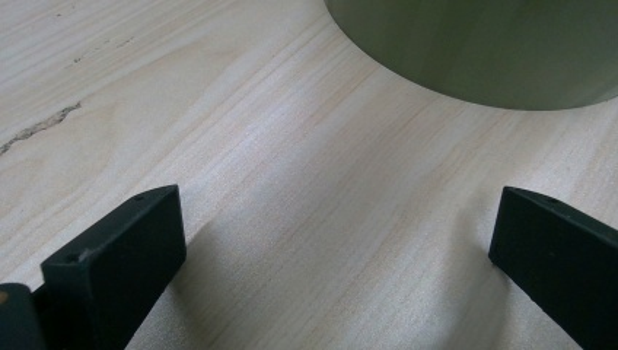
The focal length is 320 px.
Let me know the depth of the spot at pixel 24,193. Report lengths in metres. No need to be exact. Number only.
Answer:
0.11
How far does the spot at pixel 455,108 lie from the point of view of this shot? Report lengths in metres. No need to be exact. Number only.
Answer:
0.12
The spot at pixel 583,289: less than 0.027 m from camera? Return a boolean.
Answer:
false
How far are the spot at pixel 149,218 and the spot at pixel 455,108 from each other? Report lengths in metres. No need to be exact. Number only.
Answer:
0.11
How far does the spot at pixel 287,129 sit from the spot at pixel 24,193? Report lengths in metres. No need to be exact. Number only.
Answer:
0.09
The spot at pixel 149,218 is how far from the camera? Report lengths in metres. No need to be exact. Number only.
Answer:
0.07
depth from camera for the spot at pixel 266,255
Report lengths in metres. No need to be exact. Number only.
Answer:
0.10
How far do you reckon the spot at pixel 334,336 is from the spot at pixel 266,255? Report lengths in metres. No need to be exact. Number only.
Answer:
0.03
